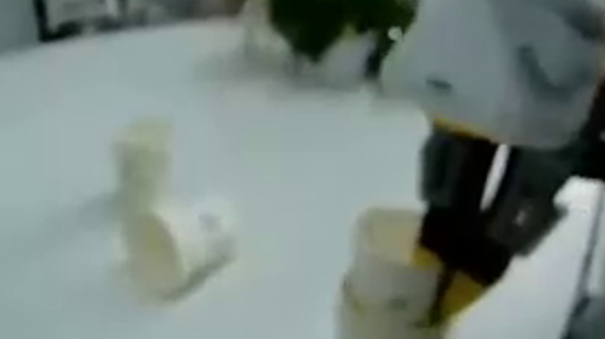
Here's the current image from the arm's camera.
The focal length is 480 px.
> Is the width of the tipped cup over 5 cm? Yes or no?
yes
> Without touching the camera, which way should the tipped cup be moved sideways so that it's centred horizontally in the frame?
right
